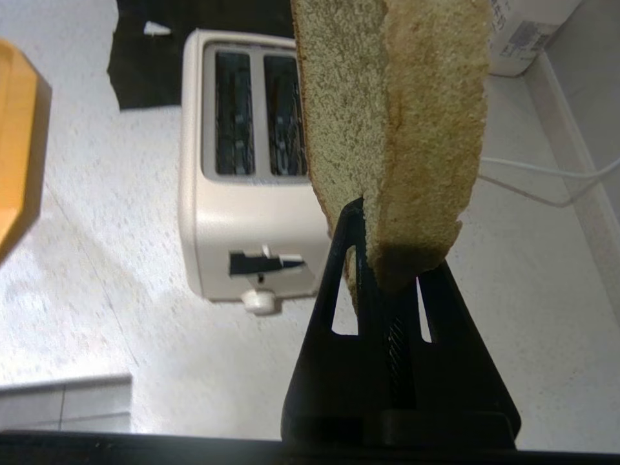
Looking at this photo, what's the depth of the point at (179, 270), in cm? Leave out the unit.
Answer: 43.2
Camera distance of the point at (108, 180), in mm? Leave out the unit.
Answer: 463
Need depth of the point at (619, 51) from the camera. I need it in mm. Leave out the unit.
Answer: 522
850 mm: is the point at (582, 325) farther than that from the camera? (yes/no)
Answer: No
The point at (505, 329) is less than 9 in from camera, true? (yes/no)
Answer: No
